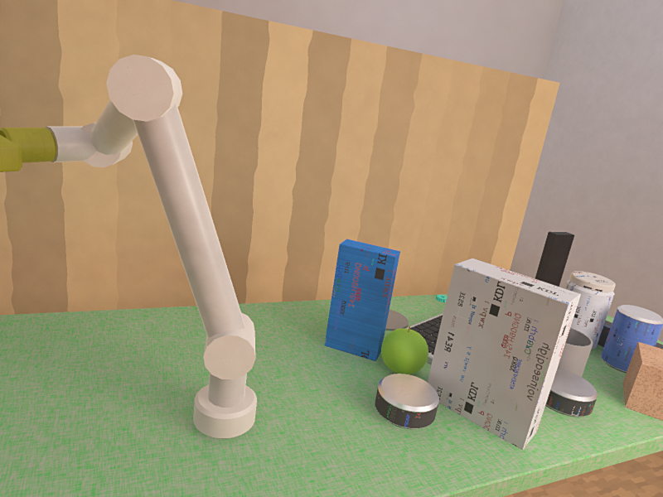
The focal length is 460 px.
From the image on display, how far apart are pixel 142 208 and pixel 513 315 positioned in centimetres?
73.4

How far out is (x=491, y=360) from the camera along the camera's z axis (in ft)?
2.018

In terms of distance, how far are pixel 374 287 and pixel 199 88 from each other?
0.533 m

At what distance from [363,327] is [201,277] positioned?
0.341 m

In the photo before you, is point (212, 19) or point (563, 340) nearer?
point (563, 340)

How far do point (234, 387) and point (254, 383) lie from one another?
12.2 cm

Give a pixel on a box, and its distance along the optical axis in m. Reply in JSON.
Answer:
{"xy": [361, 298], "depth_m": 0.749}

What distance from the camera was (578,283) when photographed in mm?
898

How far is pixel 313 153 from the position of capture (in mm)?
1054

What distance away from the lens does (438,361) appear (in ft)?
2.195

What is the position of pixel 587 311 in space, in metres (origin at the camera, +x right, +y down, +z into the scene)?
(0.491, 0.120, 0.890)

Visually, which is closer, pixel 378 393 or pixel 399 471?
pixel 399 471

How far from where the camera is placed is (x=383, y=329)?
763 mm

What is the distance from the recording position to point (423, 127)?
3.753 feet

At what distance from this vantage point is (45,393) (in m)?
0.582

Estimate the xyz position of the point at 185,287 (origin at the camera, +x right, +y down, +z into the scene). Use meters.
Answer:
(-0.327, 0.086, 1.037)

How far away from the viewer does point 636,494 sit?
1873 millimetres

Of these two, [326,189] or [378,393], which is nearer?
[378,393]

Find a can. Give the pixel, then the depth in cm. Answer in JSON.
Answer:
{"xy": [407, 401], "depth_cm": 61.3}
